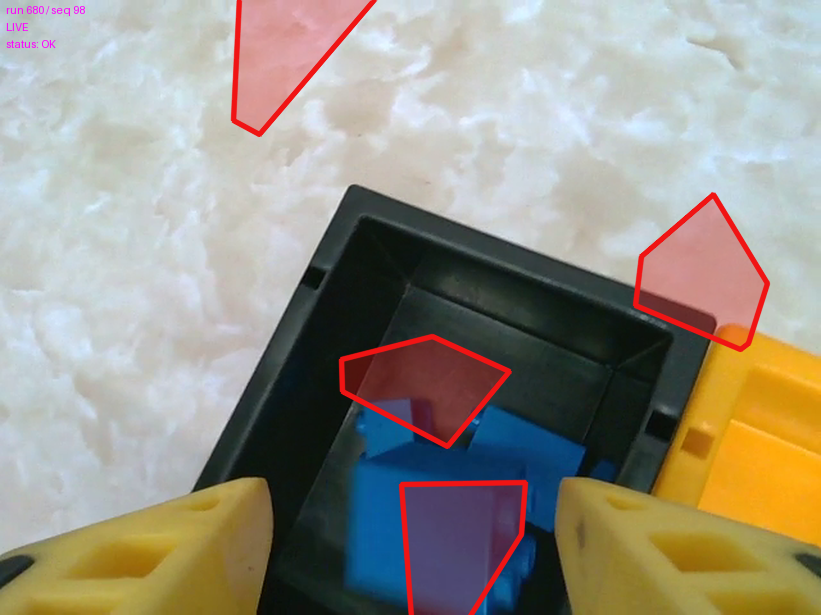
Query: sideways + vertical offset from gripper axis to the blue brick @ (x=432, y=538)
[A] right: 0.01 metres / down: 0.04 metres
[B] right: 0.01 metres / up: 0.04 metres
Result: [A]
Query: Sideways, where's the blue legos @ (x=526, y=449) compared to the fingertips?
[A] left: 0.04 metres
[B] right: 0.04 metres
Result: [B]
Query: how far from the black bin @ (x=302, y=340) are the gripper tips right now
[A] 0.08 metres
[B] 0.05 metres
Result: [A]
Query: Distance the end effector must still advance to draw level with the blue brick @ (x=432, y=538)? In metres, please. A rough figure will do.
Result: 0.02 metres
